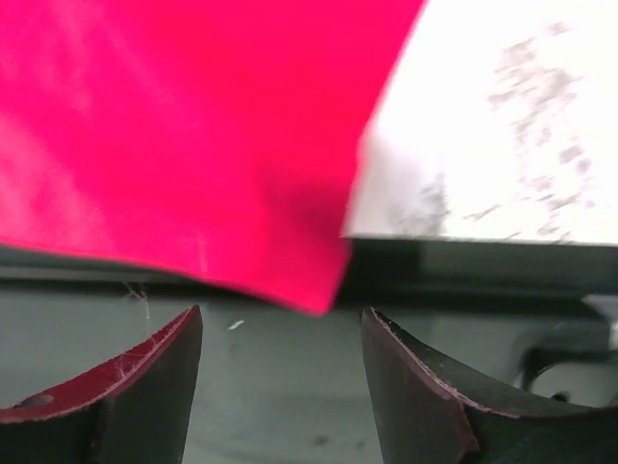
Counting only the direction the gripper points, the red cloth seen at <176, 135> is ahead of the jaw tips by 3.6 cm.
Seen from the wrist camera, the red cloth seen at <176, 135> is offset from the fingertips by 3.3 cm left.
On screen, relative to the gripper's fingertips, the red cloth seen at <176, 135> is higher.
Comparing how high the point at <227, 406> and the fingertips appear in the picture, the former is lower.
